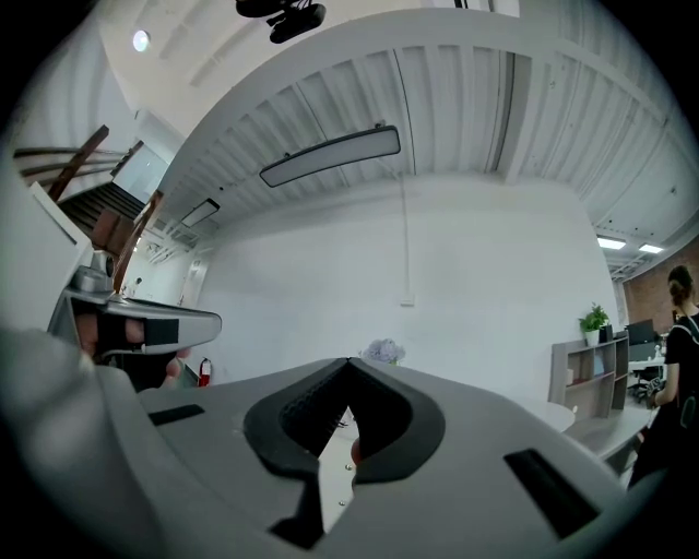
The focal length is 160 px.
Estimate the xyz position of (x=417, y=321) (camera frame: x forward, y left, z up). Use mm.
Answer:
(1002, -437, -285)

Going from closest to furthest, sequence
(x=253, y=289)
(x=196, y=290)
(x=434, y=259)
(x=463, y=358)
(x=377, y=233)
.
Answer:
1. (x=463, y=358)
2. (x=434, y=259)
3. (x=377, y=233)
4. (x=253, y=289)
5. (x=196, y=290)

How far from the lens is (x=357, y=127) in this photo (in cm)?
109.1

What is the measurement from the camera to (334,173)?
1584 mm

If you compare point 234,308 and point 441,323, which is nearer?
point 441,323

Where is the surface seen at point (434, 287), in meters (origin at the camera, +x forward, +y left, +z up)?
(1.041, -0.568, -0.069)

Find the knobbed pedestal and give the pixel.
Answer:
(334,464)

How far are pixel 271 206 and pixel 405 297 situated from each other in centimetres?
219.1

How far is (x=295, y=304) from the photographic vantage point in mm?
1374

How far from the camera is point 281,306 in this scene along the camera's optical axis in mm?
1420

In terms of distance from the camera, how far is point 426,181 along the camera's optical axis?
1395 millimetres

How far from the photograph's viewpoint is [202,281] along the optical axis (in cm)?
220.8

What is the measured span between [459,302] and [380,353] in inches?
31.45

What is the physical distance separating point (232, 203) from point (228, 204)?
0.084 meters

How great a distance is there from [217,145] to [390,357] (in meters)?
2.344

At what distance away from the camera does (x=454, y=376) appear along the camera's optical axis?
0.800 meters

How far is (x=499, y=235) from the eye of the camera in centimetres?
98.5

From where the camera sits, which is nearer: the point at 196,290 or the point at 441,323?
the point at 441,323
